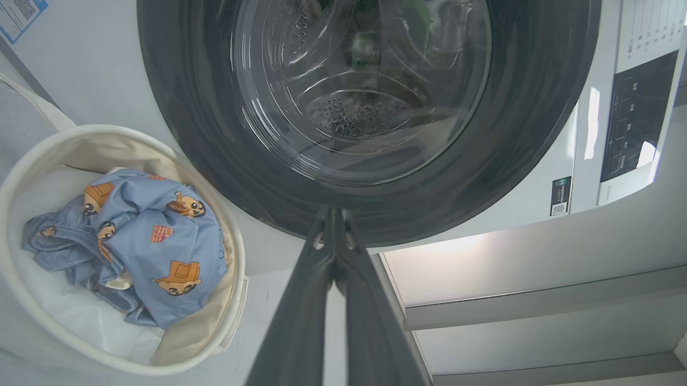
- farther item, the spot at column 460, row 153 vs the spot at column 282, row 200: The spot at column 282, row 200
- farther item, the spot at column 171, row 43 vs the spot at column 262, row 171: The spot at column 262, row 171
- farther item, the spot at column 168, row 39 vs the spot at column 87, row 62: The spot at column 87, row 62
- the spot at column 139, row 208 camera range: 28.5 centimetres
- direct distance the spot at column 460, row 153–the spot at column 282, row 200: 26.0 centimetres
